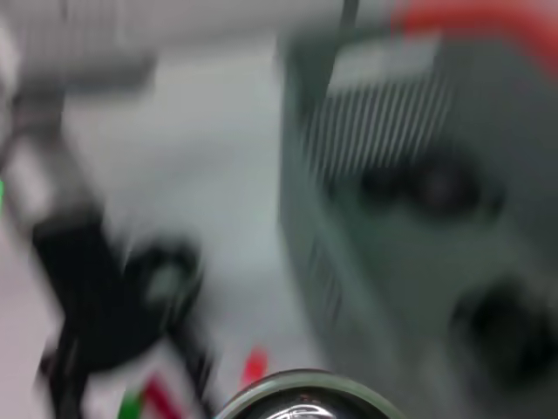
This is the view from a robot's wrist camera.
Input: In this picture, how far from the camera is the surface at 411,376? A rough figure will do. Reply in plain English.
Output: In this image, the depth of the surface at 411,376 is roughly 31 cm.
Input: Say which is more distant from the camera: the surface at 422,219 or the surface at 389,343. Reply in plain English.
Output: Comparing the surface at 422,219 with the surface at 389,343, the object at greater depth is the surface at 422,219.
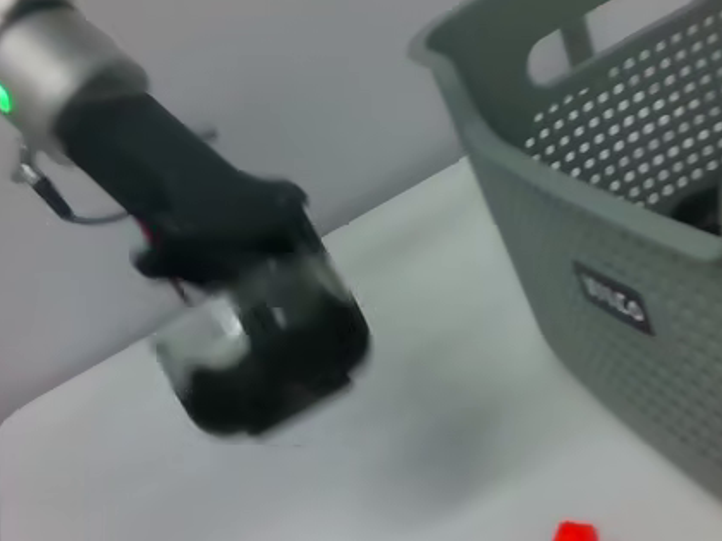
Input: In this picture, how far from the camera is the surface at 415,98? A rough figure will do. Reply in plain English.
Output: In this image, the depth of the surface at 415,98 is roughly 88 cm.
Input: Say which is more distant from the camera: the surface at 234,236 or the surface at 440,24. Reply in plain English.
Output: Comparing the surface at 234,236 with the surface at 440,24, the object at greater depth is the surface at 440,24.
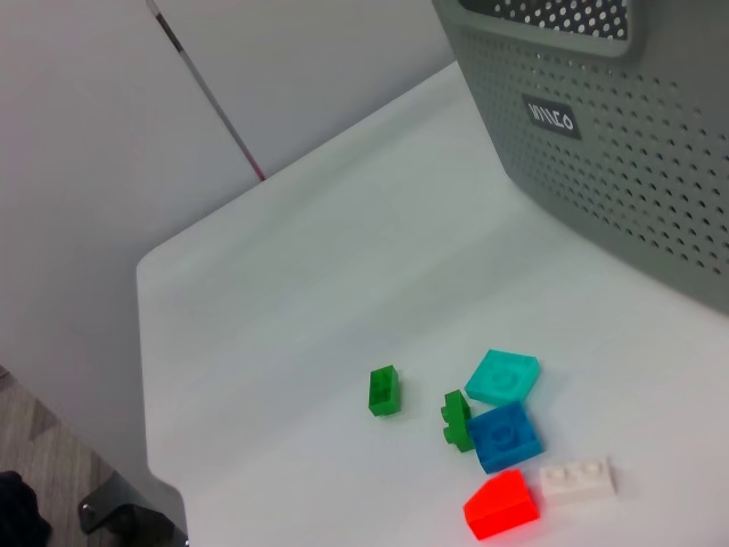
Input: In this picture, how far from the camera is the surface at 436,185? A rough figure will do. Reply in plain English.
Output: In this image, the depth of the surface at 436,185 is roughly 62 cm.
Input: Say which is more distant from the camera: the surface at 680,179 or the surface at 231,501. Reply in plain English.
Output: Comparing the surface at 680,179 with the surface at 231,501, the object at greater depth is the surface at 231,501.
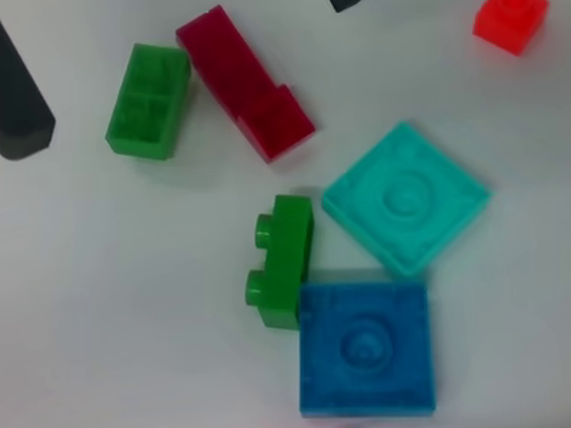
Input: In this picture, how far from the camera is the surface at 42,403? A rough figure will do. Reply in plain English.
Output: In this image, the depth of the surface at 42,403 is roughly 22 cm.
